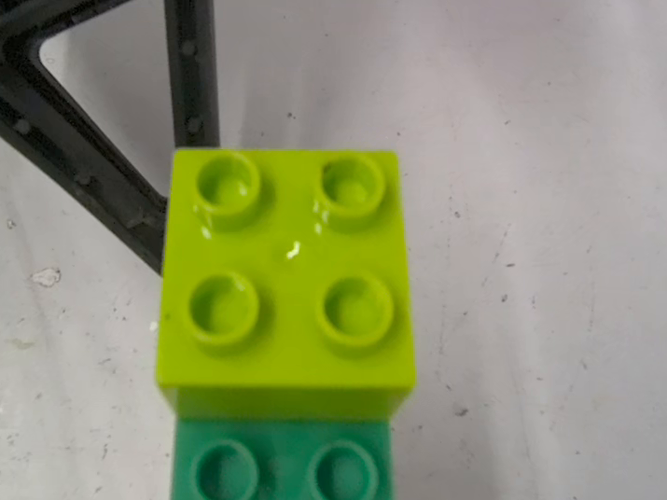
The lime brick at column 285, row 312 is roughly 31 mm across.
